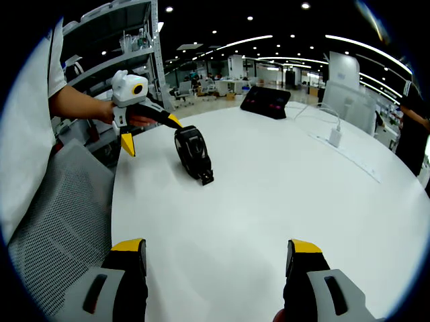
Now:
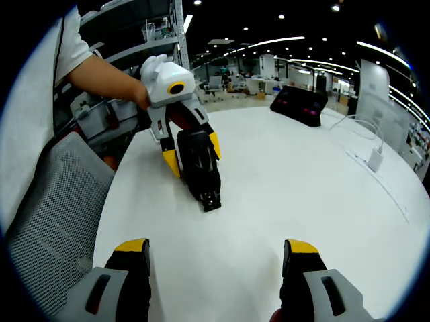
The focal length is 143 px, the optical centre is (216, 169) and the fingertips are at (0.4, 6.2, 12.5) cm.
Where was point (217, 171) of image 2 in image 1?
[208, 157]
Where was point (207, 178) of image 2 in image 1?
[203, 160]
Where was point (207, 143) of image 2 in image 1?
[199, 135]
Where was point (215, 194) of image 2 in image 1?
[208, 172]
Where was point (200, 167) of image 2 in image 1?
[197, 152]
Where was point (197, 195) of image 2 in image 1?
[195, 175]
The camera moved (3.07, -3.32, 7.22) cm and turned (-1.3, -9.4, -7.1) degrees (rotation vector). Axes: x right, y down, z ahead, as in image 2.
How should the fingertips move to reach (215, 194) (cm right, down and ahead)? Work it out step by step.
Same point in image 1: (208, 172)
Lens distortion: small
Corrected for the turn = (208, 172) rotated by (1.3, 9.4, 7.1) degrees = (231, 169)
Shift in y = 169 - 194 = -25 px
Pixels from centre = 169 - 169 = 0 px
Depth = (focal length * move down - pixels from centre * move ahead) / shift = (143 * (-3.32) - 0 * 7.22) / (-25) = (-474.76 - 0) / (-25) = -474.76 / (-25) = 19.0 cm
Right of the camera = (x - centre x) * depth / focal length = (215 - 216) * 19.0 / 143 = -0.1 cm
Down from the camera = (y - centre y) * depth / focal length = (194 - 169) * 19.0 / 143 = 3.3 cm
From the fingertips = (right, down, depth) - fingertips = (-0.1, 3.3, 19.0) - (0.4, 6.2, 12.5) = (-0.5, -2.9, 6.5) cm
Between the fingers? no
